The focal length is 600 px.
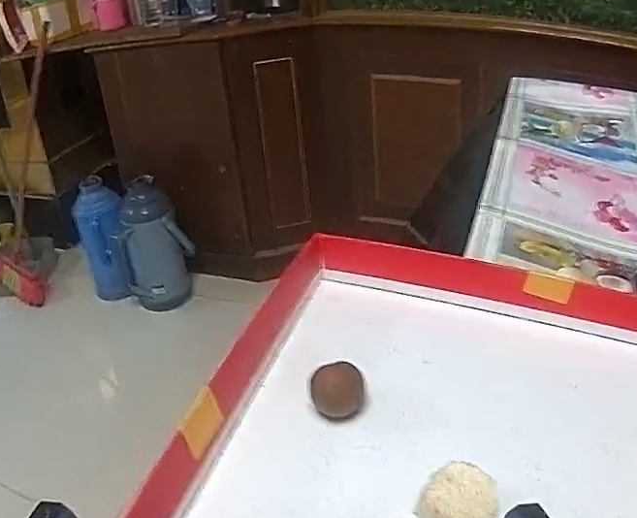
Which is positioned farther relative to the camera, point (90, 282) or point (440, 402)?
point (90, 282)

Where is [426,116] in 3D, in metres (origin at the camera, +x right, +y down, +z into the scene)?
(0.267, -0.357, 1.453)

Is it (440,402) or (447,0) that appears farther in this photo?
(447,0)

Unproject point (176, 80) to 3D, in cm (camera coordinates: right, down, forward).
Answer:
(-35.4, -46.3, 146.3)

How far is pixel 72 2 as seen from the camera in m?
1.603

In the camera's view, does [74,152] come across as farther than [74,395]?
Yes

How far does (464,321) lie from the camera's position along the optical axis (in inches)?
11.83

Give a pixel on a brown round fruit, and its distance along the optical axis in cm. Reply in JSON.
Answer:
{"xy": [337, 389], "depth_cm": 23.6}

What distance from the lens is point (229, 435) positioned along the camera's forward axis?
0.781ft

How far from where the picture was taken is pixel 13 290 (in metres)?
1.789

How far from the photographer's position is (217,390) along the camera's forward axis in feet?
0.759

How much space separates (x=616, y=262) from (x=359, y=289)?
0.603 ft

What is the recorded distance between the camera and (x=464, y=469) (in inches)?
7.89

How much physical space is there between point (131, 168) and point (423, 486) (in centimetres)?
161.7

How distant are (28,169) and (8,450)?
1042mm

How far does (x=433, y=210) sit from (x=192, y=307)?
4.266ft

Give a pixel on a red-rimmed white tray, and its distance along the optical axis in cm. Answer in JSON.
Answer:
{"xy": [490, 276], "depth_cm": 30.0}

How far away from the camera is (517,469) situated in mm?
220

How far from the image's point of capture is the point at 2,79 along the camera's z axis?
5.702 feet
